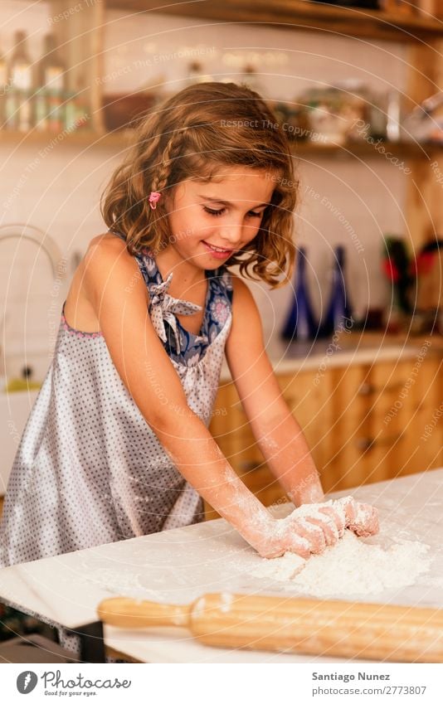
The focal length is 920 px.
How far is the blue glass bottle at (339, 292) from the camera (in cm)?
241.8
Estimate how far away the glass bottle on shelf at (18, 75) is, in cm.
178.5
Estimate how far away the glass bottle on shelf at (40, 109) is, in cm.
179.9
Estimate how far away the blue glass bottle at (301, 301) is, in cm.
233.4
